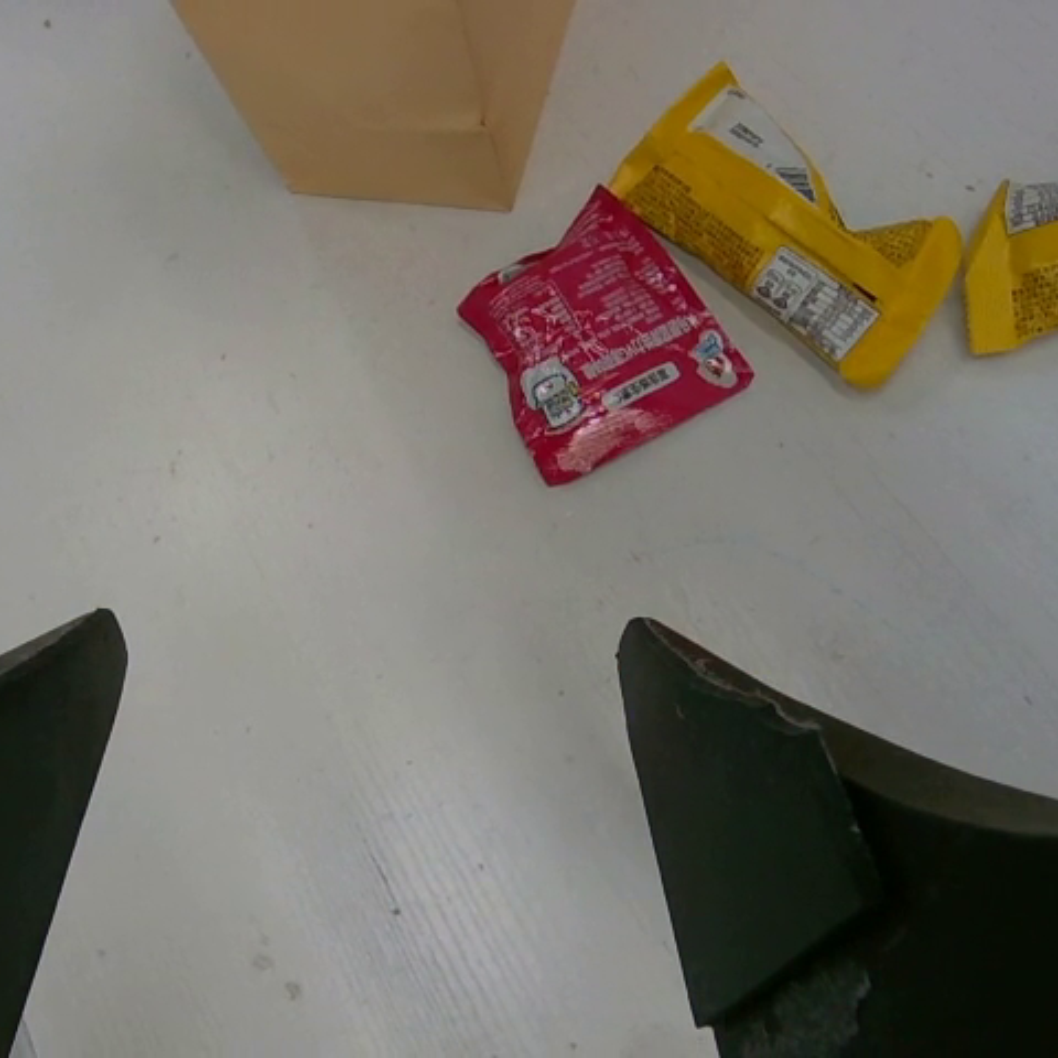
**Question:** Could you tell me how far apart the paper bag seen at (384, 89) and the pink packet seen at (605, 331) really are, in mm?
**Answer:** Just about 126 mm.

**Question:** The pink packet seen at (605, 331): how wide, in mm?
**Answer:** Roughly 84 mm.

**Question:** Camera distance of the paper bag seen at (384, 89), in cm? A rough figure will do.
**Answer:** About 33 cm.

